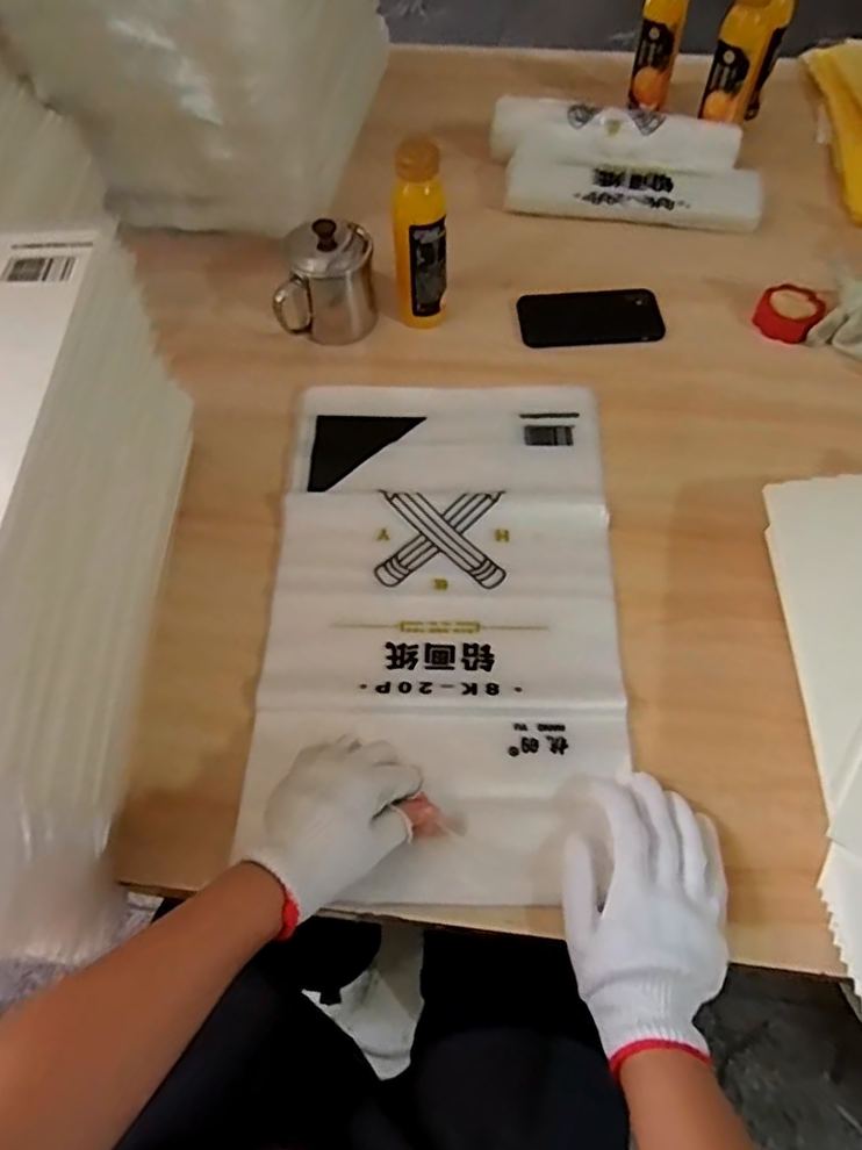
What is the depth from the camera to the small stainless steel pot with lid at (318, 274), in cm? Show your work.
Opposite edges: (324, 218), (324, 345)
True span parallel to the image plane ≈ 13.1 cm
Span in pixels = 345 − 218 = 127 px
Focal length ≈ 720 px
Depth = focal length × true span / span in pixels = 720 × 13.1 / 127 = 74.3 cm
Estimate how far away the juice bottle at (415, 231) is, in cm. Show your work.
Opposite edges: (419, 136), (418, 328)
True span parallel to the image plane ≈ 19.0 cm
Span in pixels = √((419 − 418)² + (328 − 136)²) = 192 px
Depth = focal length × true span / span in pixels = 720 × 19.0 / 192 = 71.2 cm
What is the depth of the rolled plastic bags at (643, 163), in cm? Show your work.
Opposite edges: (490, 151), (760, 175)
True span parallel to the image plane ≈ 31.7 cm
Span in pixels = √((760 − 490)² + (175 − 151)²) = 271 px
Depth = focal length × true span / span in pixels = 720 × 31.7 / 271 = 84.2 cm
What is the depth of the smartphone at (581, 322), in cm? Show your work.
Opposite edges: (517, 322), (661, 314)
True span parallel to the image plane ≈ 15.5 cm
Span in pixels = √((661 − 517)² + (322 − 314)²) = 144 px
Depth = focal length × true span / span in pixels = 720 × 15.5 / 144 = 77.5 cm
